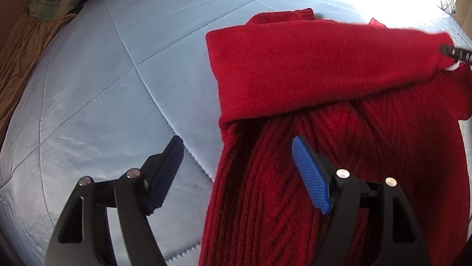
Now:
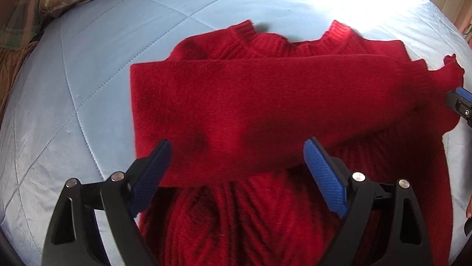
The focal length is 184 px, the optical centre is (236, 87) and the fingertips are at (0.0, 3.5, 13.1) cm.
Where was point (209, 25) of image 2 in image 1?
[274, 9]
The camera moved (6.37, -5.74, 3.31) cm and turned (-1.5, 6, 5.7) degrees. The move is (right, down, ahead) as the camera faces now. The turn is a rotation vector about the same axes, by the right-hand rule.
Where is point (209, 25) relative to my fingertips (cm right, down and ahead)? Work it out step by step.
Same point in image 1: (274, 9)
Lens distortion: too large to triangulate
Depth by eye ≈ 27.3 cm
Right of the camera ≈ -4.2 cm
Down from the camera ≈ -9.6 cm
From the fingertips = (right, down, depth) - fingertips = (-4.2, -9.6, 27.3) - (0.0, 3.5, 13.1) = (-4.2, -13.1, 14.2) cm
If I closed now, would that point be between the fingertips? no
